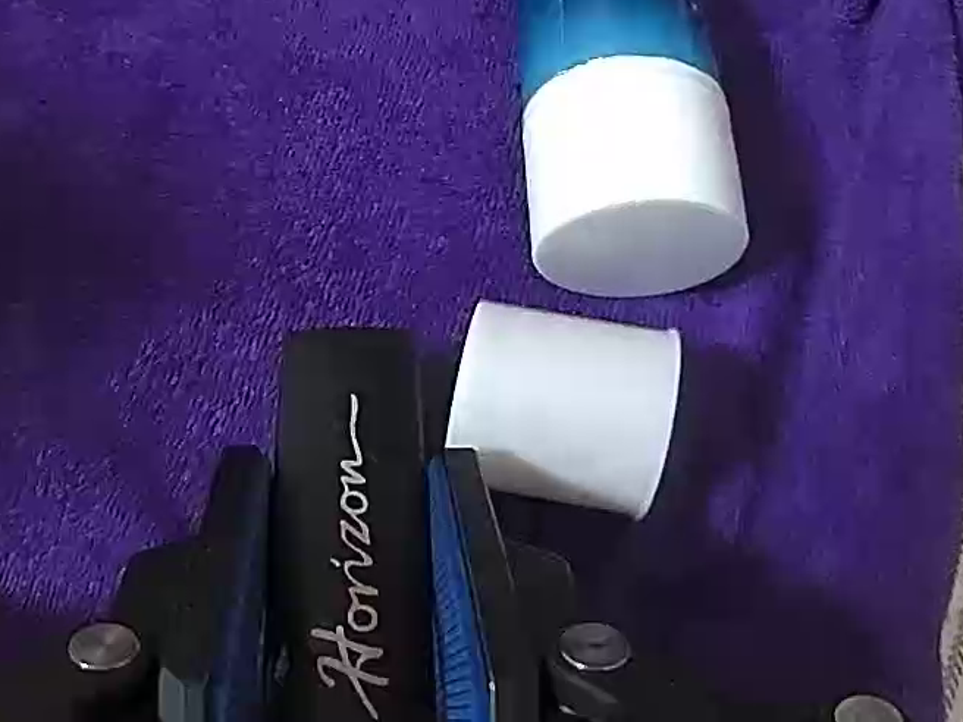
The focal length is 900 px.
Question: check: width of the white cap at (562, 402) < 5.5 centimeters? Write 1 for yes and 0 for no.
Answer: 1

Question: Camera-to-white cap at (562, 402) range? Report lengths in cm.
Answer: 12.3 centimeters

